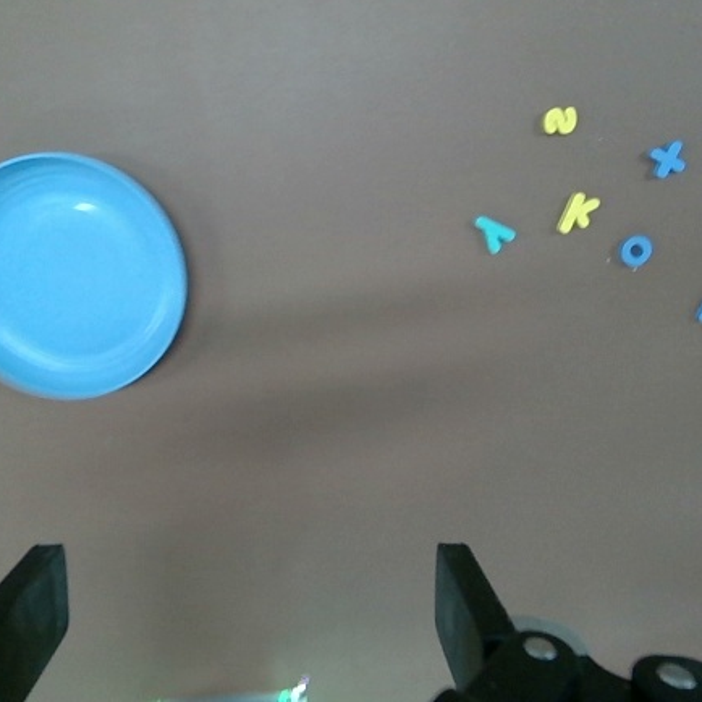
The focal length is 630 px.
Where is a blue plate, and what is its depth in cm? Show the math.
Position in the image: (59, 269)
Edge pixels: (60, 154), (60, 398)
Span in the image = 398 − 154 = 244 px
Physical span ≈ 19.7 cm
Depth = focal length × physical span ÷ span in the image = 630 × 19.7 ÷ 244 = 50.9 cm
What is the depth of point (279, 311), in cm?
52.8
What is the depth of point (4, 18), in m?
0.472
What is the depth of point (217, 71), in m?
0.482
